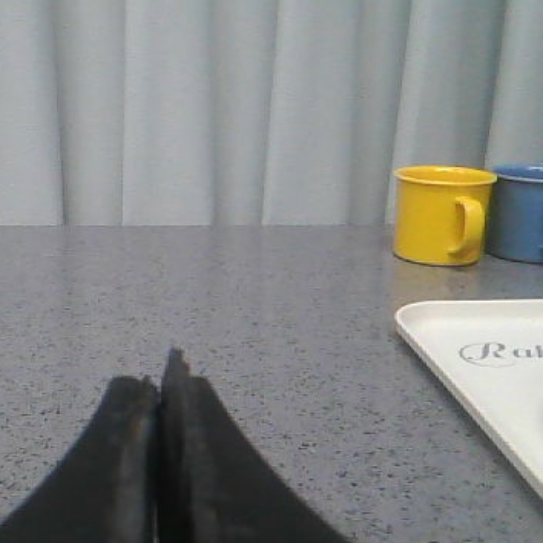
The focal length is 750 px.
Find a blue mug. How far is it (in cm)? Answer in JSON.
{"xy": [537, 198], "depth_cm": 57.6}
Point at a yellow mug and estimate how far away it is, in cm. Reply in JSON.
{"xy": [442, 201], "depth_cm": 56.8}
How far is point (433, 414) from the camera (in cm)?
35.5
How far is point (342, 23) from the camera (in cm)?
66.7
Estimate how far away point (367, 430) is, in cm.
34.1
